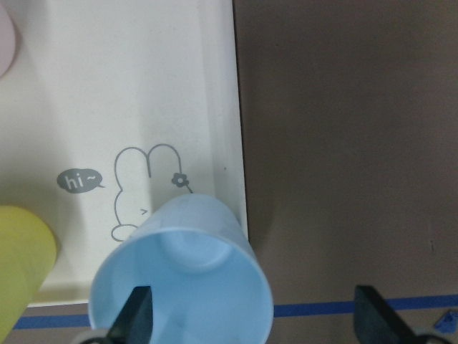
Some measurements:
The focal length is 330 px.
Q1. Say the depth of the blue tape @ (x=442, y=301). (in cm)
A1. ~24.1 centimetres

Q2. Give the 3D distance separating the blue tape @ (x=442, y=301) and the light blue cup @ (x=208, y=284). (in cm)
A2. ~17.3 centimetres

